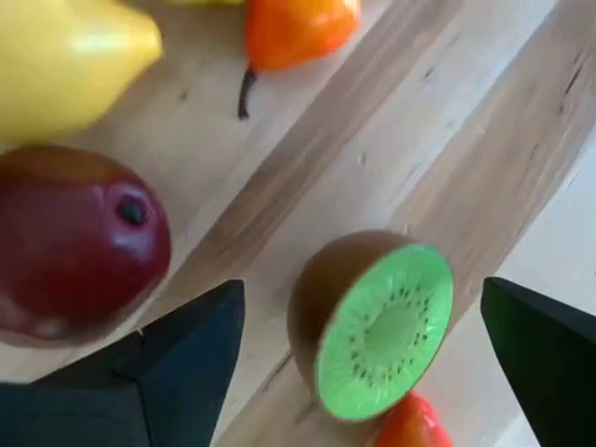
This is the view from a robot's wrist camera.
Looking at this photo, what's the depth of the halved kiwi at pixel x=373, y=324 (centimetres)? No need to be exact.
About 10 centimetres.
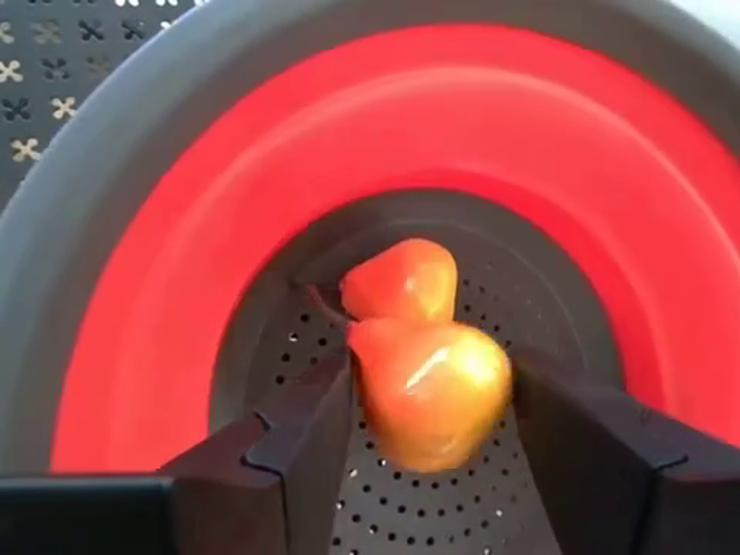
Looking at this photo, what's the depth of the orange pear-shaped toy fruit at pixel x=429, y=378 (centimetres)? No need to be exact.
About 9 centimetres.
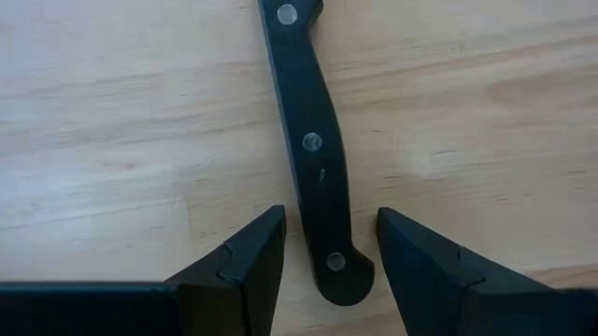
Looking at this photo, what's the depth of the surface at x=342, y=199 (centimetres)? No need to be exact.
About 9 centimetres.
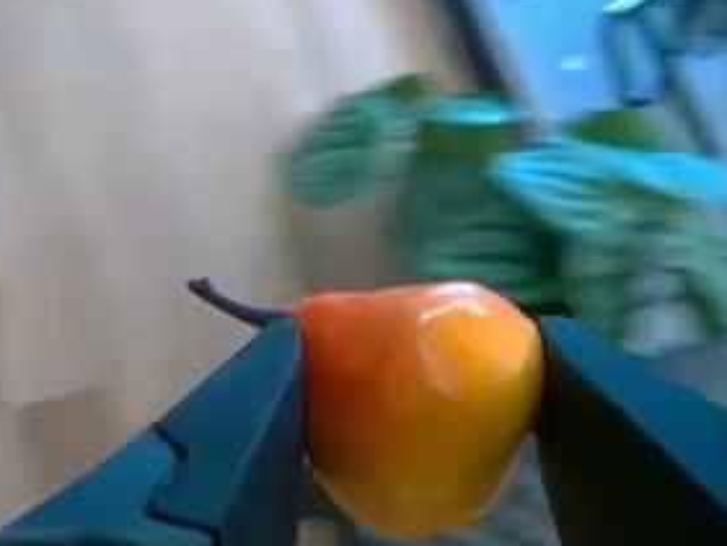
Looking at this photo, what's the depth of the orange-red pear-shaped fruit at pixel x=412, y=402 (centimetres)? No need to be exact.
About 9 centimetres.
